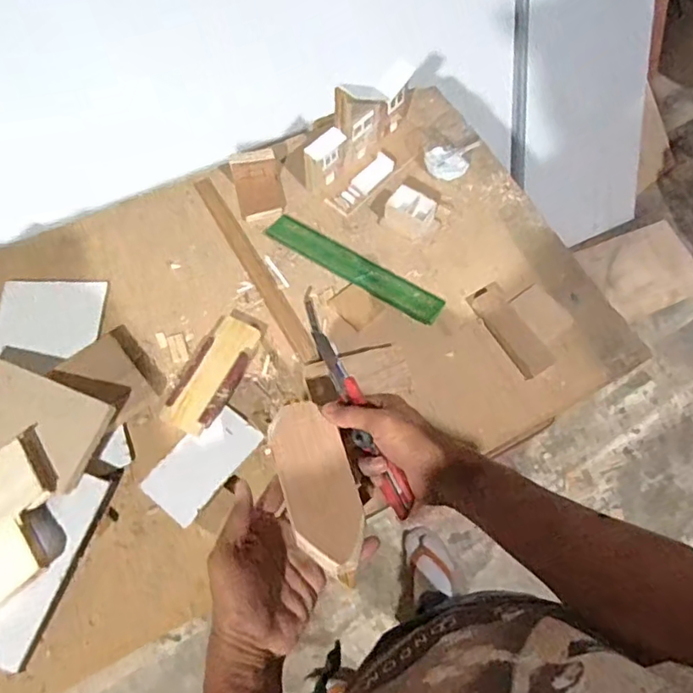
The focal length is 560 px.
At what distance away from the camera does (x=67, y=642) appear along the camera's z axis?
556mm

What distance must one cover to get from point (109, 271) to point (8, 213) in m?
0.51

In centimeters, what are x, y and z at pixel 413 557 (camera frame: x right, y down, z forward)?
(16.2, 50.7, 134.1)

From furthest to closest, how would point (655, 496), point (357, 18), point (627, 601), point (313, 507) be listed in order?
1. point (655, 496)
2. point (357, 18)
3. point (313, 507)
4. point (627, 601)

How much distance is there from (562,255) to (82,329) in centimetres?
64.4

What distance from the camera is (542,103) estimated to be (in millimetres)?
1731

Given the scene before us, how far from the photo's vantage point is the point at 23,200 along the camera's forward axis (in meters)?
1.09

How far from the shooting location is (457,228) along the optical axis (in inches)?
30.99

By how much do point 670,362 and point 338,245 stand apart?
1299 millimetres

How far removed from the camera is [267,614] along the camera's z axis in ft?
1.41

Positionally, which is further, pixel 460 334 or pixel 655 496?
pixel 655 496

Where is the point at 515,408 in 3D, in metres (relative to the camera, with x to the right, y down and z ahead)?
(0.206, 0.076, 0.680)

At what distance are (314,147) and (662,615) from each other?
2.076 ft

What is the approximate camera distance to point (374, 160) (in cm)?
81.9

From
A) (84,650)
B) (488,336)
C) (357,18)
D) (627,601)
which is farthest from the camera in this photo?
(357,18)

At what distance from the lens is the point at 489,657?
338 millimetres

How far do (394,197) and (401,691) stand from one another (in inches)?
23.37

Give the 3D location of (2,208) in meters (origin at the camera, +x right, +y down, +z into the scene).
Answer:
(-0.659, -0.264, 1.069)

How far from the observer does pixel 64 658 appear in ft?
1.81

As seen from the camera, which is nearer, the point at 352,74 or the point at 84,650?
the point at 84,650

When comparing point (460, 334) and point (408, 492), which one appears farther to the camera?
point (460, 334)

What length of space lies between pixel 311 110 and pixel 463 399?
80.4 centimetres

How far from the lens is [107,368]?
653 mm
